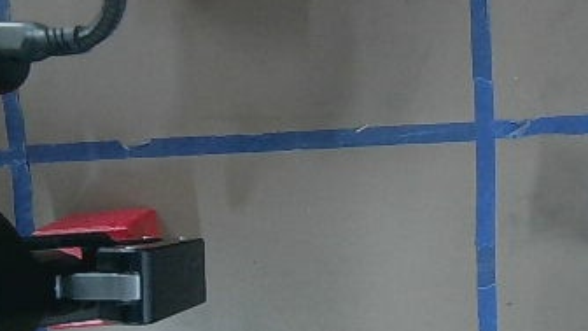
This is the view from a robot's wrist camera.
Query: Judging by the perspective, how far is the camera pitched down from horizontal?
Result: 81°.
